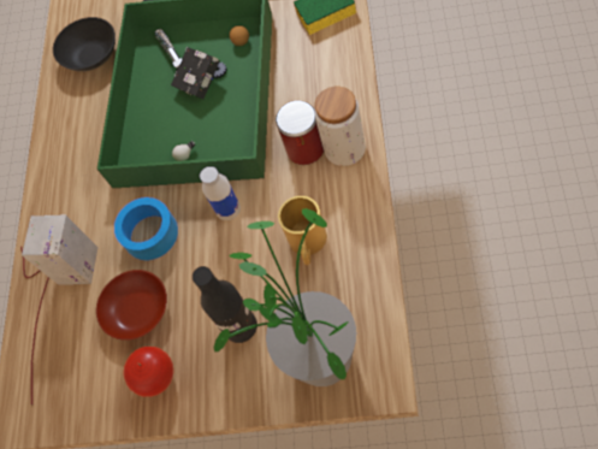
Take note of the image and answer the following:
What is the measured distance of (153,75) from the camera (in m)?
1.543

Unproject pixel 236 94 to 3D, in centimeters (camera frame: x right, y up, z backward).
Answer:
(-12.5, 26.0, -148.5)

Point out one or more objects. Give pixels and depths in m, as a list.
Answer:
- bolt (169, 49): 1.533 m
- box (60, 249): 1.248 m
- bowl (84, 43): 1.612 m
- can (300, 133): 1.292 m

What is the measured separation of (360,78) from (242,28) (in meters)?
0.269

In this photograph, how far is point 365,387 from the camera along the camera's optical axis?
1.191 meters

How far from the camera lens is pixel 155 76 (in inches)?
60.66

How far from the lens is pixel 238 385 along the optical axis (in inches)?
48.33

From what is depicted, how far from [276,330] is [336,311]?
0.095 metres

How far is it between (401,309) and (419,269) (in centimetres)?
95.9

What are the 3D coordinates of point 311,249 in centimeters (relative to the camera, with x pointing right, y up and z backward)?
(2.1, -4.4, -128.9)

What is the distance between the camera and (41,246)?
1249 mm

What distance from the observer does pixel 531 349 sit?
2021 millimetres

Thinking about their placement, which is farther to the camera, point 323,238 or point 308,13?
point 308,13

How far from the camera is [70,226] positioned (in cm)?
128.3

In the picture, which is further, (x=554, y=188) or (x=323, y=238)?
(x=554, y=188)

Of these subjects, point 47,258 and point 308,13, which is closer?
point 47,258

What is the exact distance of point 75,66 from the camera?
1.579 m

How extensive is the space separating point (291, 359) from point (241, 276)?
0.253 metres
